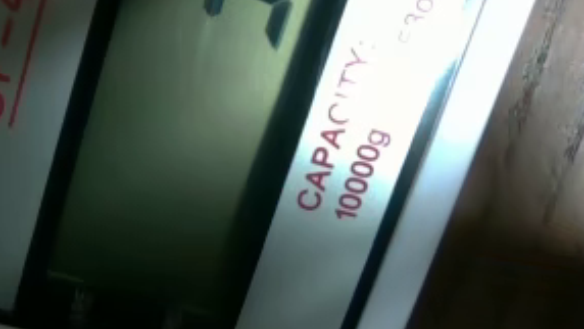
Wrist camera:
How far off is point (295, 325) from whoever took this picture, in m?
0.083

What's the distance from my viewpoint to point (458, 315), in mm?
97

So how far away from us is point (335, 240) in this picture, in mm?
80

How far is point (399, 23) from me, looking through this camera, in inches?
2.9

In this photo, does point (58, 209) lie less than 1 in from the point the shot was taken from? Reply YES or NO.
NO

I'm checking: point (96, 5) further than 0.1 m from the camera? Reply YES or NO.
NO

